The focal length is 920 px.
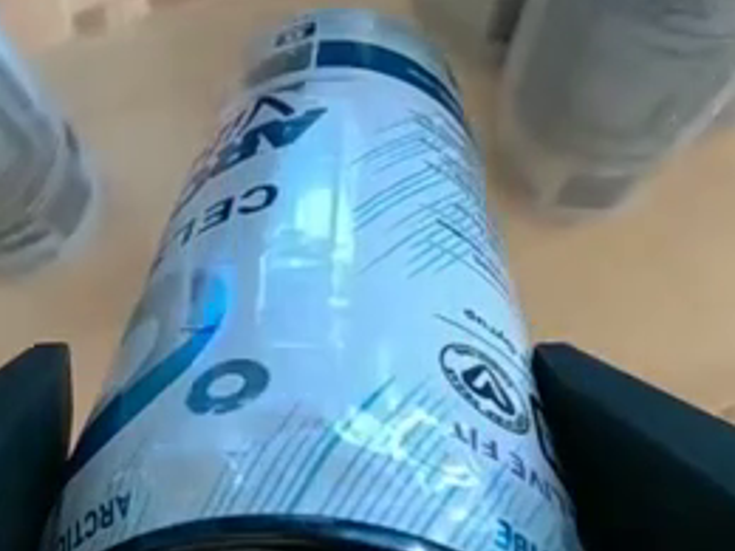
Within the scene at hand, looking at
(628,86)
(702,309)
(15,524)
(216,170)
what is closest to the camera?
(15,524)

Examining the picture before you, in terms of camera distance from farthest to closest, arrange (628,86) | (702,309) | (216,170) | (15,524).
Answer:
(702,309)
(628,86)
(216,170)
(15,524)

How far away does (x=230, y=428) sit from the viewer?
0.273 ft

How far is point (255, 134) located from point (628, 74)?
0.108 m

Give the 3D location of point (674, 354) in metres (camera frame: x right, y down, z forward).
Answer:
(0.094, 0.024, 0.304)

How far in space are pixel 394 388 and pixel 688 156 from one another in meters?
0.256

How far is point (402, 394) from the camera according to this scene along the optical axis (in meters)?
0.089

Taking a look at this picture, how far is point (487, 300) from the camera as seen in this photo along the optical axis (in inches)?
4.40

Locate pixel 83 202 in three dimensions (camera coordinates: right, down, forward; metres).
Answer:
(-0.093, -0.024, 0.288)

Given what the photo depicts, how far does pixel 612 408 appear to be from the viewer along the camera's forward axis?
92mm

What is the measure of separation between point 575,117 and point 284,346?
0.166 m

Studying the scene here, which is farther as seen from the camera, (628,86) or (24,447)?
(628,86)

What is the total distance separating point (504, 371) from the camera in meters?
0.101

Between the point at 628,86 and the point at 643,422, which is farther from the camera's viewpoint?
the point at 628,86

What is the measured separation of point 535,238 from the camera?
0.312m

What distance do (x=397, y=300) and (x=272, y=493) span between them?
31 millimetres

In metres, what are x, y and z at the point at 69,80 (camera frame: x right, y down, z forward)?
(-0.110, -0.072, 0.323)

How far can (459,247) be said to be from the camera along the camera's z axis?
0.120 meters

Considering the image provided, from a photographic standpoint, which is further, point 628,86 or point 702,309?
point 702,309

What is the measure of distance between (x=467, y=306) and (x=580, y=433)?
0.063 feet

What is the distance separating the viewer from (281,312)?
3.85 inches

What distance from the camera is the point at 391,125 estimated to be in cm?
14.2
